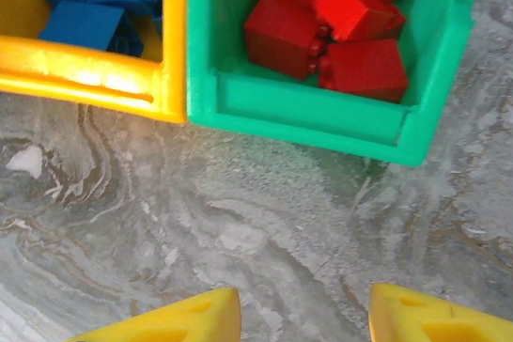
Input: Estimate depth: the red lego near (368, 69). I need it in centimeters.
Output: From the lens, the red lego near (368, 69) is about 19.4 cm away.
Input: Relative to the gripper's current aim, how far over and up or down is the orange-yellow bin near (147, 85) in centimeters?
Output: In its own frame, the gripper should go toward the orange-yellow bin near (147, 85) by 7.7 cm left and 3.0 cm up.
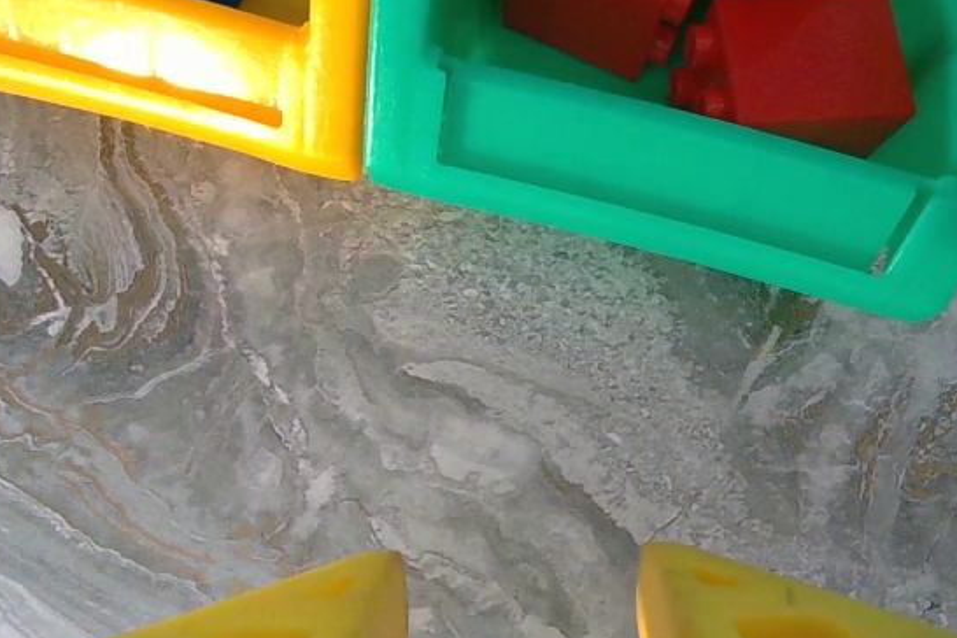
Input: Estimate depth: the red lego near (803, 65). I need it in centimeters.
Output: From the lens, the red lego near (803, 65) is about 14.3 cm away.
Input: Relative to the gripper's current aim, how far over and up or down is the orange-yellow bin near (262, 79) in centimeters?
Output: In its own frame, the gripper should go toward the orange-yellow bin near (262, 79) by 5.1 cm left and 5.8 cm up.
